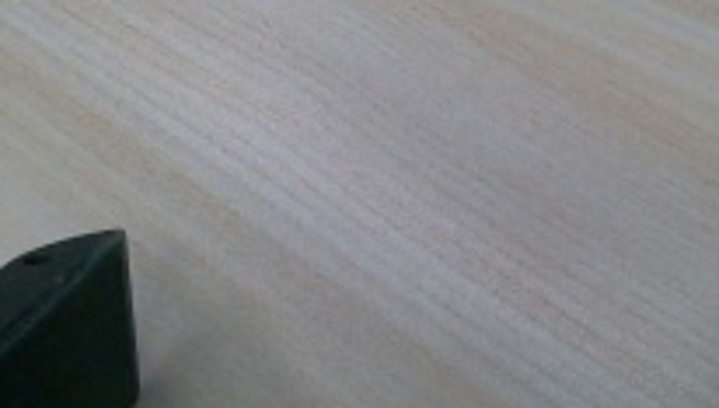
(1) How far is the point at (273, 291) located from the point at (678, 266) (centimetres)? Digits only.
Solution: 5.7
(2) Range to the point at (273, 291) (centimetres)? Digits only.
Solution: 10.7
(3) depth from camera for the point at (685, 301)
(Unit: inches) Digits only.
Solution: 4.0
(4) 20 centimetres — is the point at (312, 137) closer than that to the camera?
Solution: yes
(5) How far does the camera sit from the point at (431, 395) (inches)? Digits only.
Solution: 3.9
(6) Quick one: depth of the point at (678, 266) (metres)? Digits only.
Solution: 0.105
